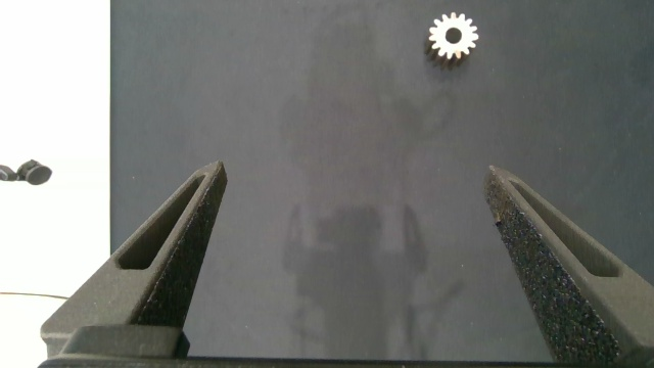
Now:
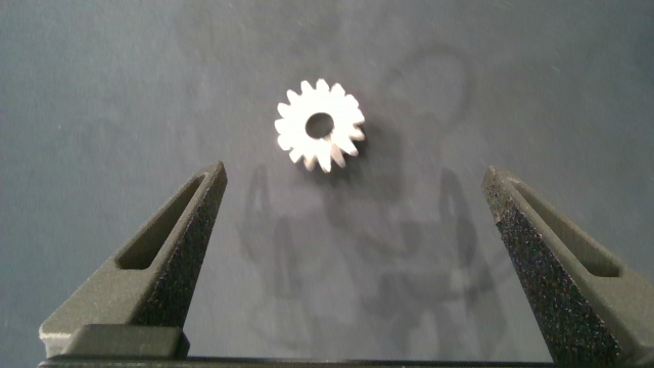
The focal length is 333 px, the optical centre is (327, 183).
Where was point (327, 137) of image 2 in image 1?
[455, 44]
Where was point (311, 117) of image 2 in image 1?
[448, 29]
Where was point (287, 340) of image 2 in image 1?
[379, 167]
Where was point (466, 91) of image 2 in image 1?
[534, 54]
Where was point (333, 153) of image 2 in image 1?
[456, 53]
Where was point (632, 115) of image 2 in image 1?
[628, 96]
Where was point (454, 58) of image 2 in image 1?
[533, 34]
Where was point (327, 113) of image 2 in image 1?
[458, 29]
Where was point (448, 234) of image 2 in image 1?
[499, 132]
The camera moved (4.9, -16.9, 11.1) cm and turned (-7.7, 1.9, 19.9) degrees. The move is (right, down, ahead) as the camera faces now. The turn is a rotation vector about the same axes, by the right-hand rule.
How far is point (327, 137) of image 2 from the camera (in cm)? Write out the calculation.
Match in image 1: (455, 44)
Lens distortion: small
With the camera's turn undone = (455, 44) rotated by (7.7, -1.9, -19.9) degrees = (386, -46)
Shift in y = -46 − 137 = -183 px
Pixels from centre = -46 − 183 = -229 px
Depth = (focal length × move down − pixels from centre × move ahead) / shift = (333 × (-16.9) − (-229) × 11.1) / (-183) = (-5627.7 − (-2541.9)) / (-183) = -3085.8 / (-183) = 16.9 cm
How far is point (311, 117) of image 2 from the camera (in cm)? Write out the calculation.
Match in image 1: (448, 29)
Lens distortion: small
With the camera's turn undone = (448, 29) rotated by (7.7, -1.9, -19.9) degrees = (374, -60)
Shift in y = -60 − 117 = -177 px
Pixels from centre = -60 − 183 = -243 px
Depth = (focal length × move down − pixels from centre × move ahead) / shift = (333 × (-16.9) − (-243) × 11.1) / (-177) = (-5627.7 − (-2697.3)) / (-177) = -2930.4 / (-177) = 16.6 cm
